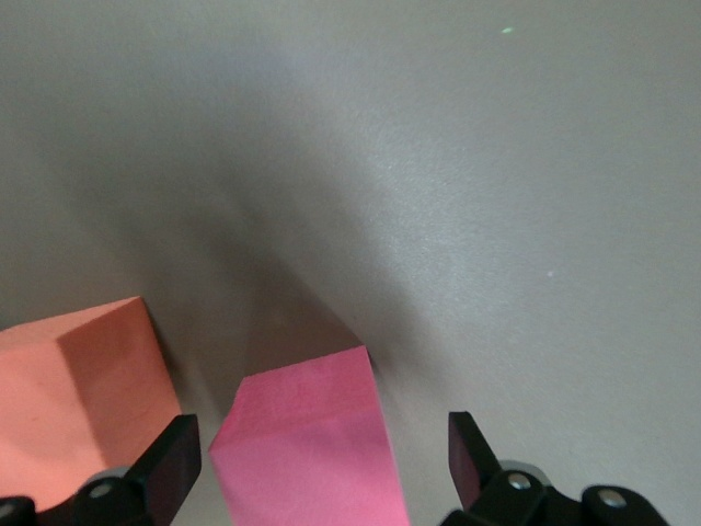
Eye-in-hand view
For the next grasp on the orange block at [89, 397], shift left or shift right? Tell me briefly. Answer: Relative to the gripper, the orange block at [89, 397] is on the left.
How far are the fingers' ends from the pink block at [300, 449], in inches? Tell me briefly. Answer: From the end effector fingertips to the pink block at [300, 449] it is 1.1 in.
